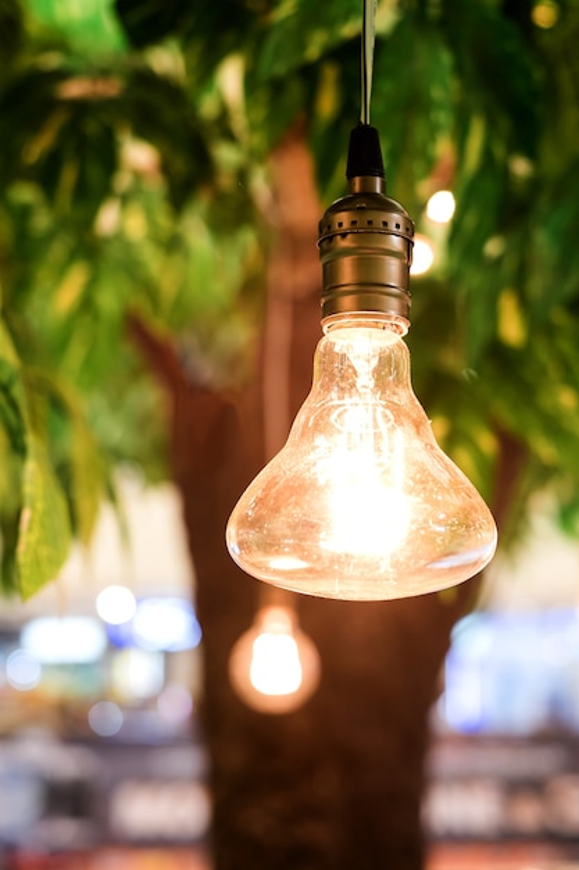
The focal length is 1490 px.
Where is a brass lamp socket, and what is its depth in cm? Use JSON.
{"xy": [365, 252], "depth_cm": 64.5}
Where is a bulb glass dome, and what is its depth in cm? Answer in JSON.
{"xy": [363, 485], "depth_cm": 67.5}
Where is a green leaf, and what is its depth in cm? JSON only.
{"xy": [40, 523], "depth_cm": 73.2}
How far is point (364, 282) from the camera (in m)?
0.645
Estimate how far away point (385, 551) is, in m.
0.668
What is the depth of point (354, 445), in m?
0.685
